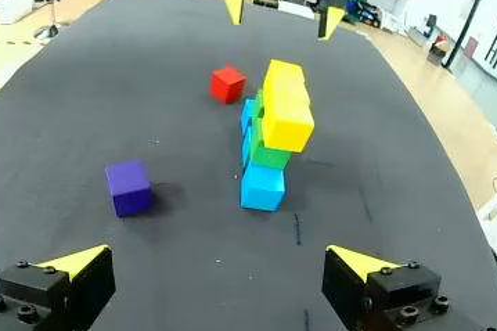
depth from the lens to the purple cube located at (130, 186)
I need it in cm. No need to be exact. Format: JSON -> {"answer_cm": 21}
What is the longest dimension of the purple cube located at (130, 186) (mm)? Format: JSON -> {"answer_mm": 42}
